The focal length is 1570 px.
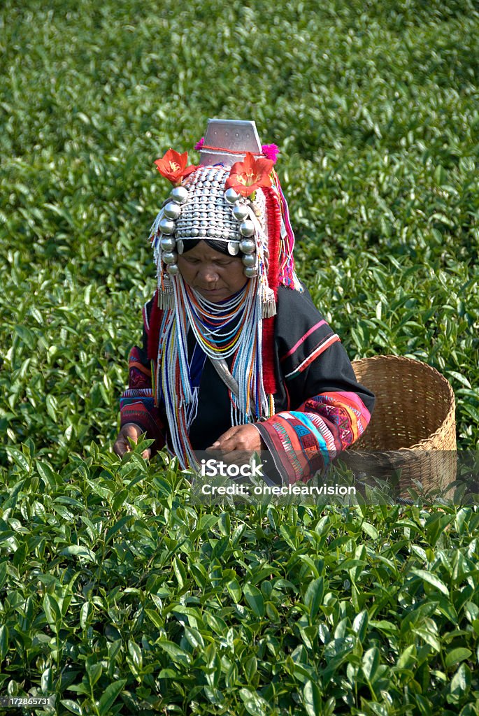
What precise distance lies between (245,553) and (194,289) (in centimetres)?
145

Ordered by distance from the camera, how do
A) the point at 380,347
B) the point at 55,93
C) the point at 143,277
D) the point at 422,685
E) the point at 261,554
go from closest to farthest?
the point at 422,685
the point at 261,554
the point at 380,347
the point at 143,277
the point at 55,93

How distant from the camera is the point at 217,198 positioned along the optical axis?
5.12m

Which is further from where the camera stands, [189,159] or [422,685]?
[189,159]

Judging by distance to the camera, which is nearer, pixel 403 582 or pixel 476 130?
pixel 403 582

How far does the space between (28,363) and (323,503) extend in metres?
2.95

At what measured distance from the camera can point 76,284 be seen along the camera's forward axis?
29.1 feet

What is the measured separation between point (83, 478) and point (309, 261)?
4234 mm

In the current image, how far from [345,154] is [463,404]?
4.36m

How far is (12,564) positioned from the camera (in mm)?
4363

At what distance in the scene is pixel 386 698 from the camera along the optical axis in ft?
11.4

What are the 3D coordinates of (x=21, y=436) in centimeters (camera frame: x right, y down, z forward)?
(-99, 36, 710)

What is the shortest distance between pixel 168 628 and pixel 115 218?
6.12 metres

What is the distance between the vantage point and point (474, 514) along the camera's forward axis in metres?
4.39

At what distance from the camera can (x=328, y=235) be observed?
9.10m

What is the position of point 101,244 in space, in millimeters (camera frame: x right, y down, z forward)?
(-839, -692, 9570)

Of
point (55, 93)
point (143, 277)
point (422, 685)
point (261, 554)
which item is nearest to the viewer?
point (422, 685)

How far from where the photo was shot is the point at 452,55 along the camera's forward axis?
12680mm

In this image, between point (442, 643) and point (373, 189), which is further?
point (373, 189)

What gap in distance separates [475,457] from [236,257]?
4.06ft

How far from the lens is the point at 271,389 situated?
18.2 ft

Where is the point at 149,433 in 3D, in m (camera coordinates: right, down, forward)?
(-0.34, 0.29, 5.95)

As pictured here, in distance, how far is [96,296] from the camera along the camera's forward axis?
8.43 metres
